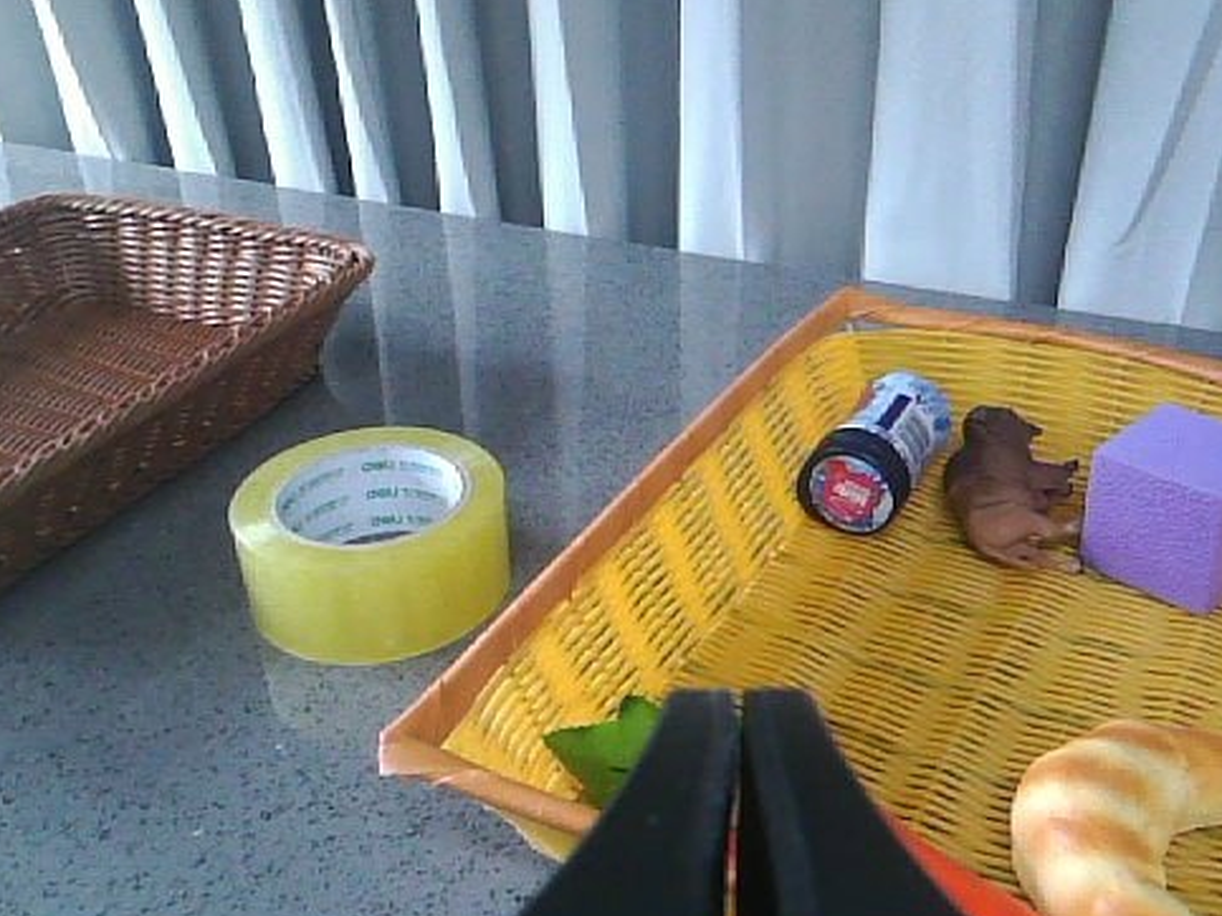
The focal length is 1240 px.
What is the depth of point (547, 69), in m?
0.87
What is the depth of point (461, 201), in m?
0.94
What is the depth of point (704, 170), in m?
0.88
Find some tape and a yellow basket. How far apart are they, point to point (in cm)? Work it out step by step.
Tape: pixel (375, 580), depth ~ 50.2 cm
Yellow basket: pixel (950, 664), depth ~ 51.1 cm
Offset across the image ~ 23.5 cm
Depth offset = 51.1 - 50.2 = 0.9 cm
Straight-line distance = sqrt(offset across the image**2 + depth offset**2) = sqrt(23.5**2 + 0.9**2) = 23.5 cm
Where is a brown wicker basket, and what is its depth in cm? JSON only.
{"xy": [117, 335], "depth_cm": 73.4}
